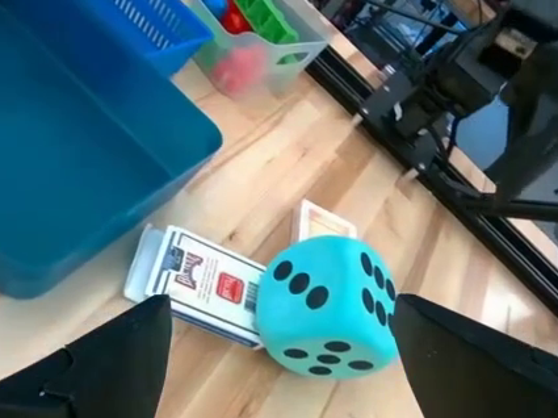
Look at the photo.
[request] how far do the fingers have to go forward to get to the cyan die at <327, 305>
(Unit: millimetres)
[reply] Close to 144 mm.
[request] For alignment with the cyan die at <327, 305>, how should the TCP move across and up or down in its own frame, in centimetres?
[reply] It's 3.8 cm to the right and 7.6 cm down in the gripper's frame.
